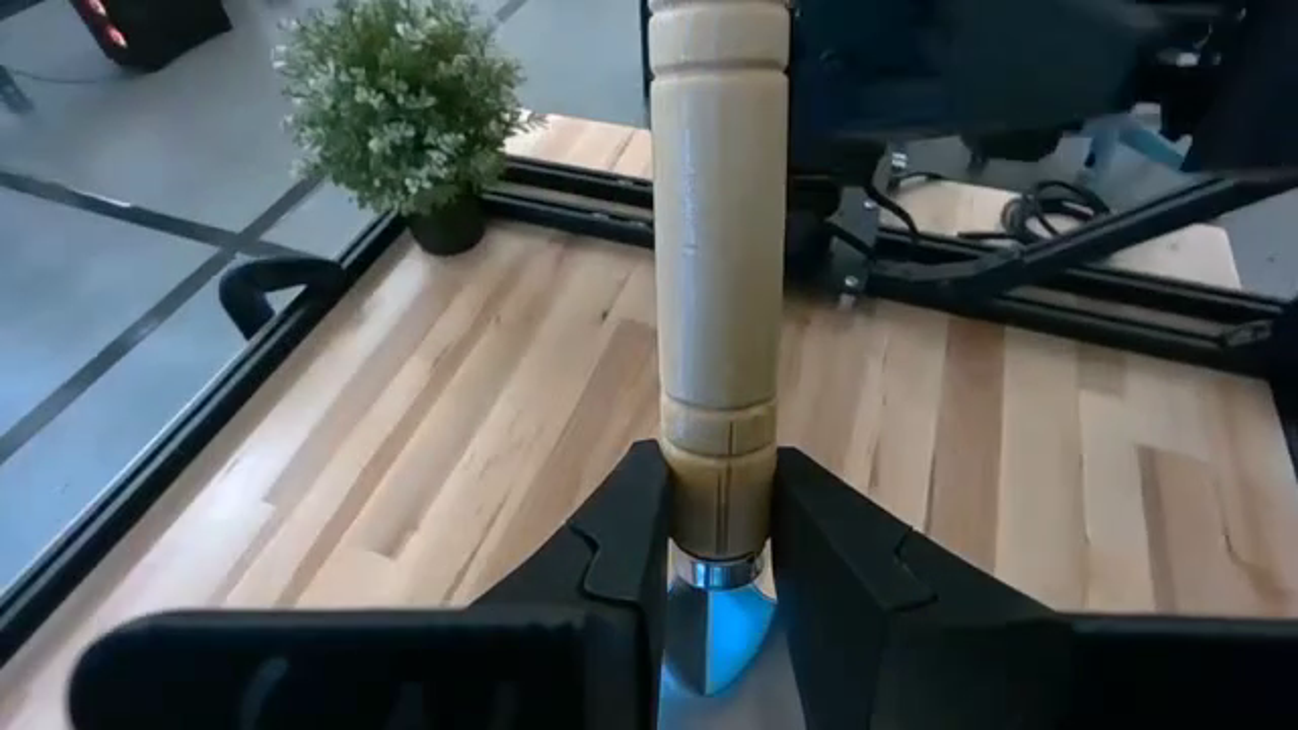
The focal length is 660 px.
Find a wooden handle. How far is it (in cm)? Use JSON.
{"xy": [718, 41], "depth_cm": 7.3}
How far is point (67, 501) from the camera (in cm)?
147.1
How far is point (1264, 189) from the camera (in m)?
0.392
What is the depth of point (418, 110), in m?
0.460
